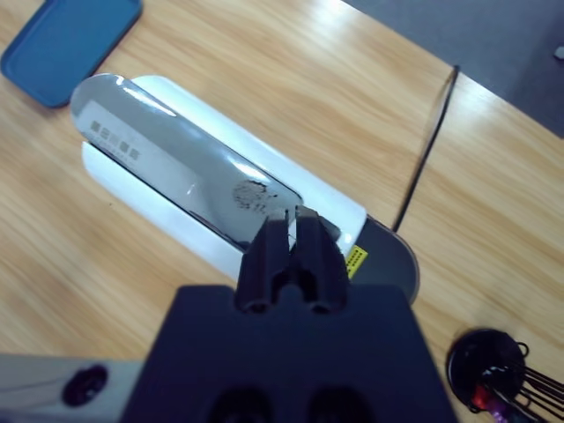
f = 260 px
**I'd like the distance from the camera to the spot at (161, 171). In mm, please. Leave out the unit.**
167

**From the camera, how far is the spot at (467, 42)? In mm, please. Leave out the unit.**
1173

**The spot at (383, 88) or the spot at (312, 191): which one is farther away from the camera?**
spot at (383, 88)

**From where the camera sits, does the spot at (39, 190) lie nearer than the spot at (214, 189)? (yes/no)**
no

